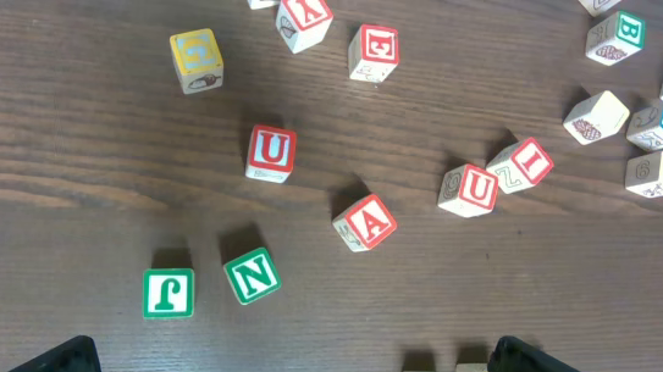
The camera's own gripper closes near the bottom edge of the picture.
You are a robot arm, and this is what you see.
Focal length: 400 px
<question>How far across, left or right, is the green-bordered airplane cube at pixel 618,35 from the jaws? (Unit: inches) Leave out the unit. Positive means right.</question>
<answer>11.5</answer>
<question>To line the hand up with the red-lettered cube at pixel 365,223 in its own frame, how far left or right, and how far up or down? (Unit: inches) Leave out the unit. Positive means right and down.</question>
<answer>2.1, 2.1</answer>
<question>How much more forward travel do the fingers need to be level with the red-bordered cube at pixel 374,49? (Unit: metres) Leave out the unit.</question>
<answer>0.257</answer>
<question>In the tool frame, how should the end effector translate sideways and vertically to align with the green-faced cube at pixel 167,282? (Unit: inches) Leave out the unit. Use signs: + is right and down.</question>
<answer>-3.0, 2.9</answer>
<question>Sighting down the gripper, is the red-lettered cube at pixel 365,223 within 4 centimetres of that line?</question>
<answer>no</answer>
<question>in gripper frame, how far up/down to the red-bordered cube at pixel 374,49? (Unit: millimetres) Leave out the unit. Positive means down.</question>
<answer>-56</answer>
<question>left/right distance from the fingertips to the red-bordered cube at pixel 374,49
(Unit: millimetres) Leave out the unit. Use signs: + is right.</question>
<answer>64</answer>
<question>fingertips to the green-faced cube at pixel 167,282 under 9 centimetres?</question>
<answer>no</answer>
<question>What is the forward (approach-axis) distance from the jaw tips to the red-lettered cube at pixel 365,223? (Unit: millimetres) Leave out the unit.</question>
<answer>179</answer>
